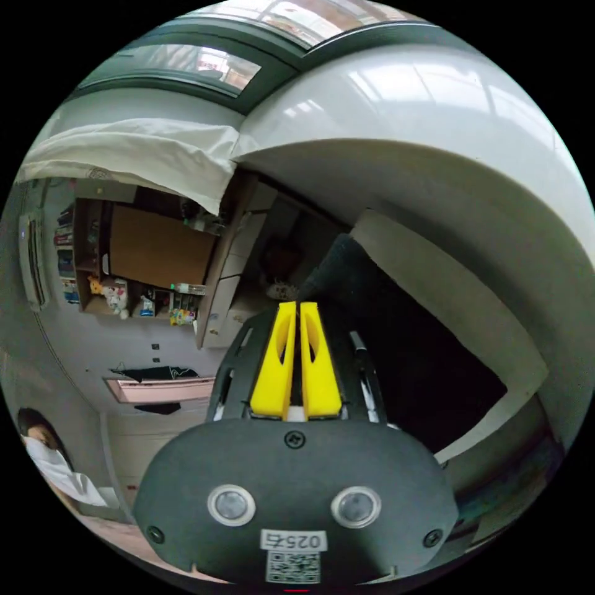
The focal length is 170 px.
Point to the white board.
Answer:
[462, 310]

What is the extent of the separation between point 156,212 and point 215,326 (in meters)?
0.961

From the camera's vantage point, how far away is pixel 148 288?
1.161 metres

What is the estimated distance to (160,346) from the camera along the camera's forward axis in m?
1.824

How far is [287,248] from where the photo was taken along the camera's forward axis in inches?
64.28

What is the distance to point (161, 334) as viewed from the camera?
1.740 m

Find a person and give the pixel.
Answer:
(46, 458)

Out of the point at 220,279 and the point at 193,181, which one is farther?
the point at 220,279

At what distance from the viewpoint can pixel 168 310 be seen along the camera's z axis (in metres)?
1.469

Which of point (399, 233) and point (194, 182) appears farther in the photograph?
point (194, 182)

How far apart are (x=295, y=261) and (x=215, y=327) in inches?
37.06

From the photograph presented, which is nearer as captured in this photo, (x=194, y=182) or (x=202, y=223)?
(x=194, y=182)

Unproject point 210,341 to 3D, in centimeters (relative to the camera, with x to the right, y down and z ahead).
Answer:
(-79.0, 32.4, 140.8)

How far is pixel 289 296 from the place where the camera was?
1670 mm

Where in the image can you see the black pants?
(409, 359)

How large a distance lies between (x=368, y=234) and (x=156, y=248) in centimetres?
128.3

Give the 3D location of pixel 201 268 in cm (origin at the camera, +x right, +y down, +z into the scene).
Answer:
(-72.5, -26.1, 115.0)

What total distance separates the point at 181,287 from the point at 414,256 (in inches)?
53.71

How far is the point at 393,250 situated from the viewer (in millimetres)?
288

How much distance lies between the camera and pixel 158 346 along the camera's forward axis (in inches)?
71.33
